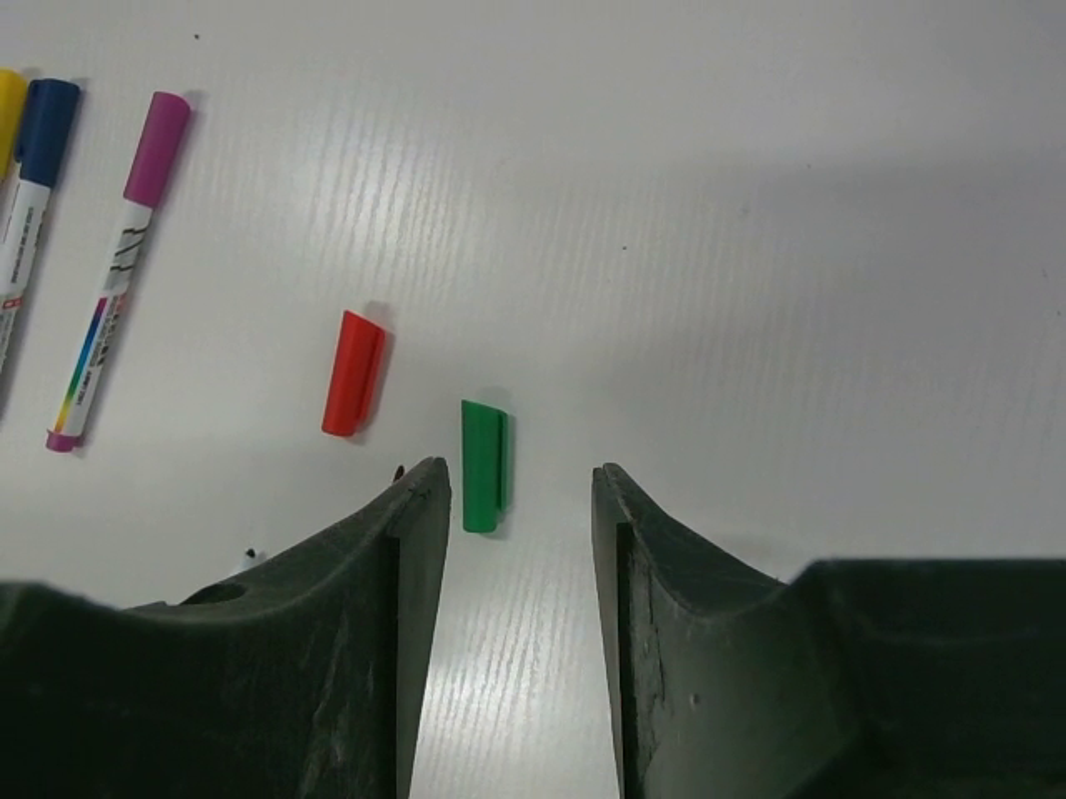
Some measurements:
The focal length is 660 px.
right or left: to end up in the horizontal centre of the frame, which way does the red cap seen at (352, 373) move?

Right.

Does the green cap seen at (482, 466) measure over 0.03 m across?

No.

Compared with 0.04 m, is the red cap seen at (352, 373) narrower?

Yes.

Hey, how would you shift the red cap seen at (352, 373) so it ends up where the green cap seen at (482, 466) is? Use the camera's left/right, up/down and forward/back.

Right: 0.044 m, down: 0.030 m, back: 0.012 m.

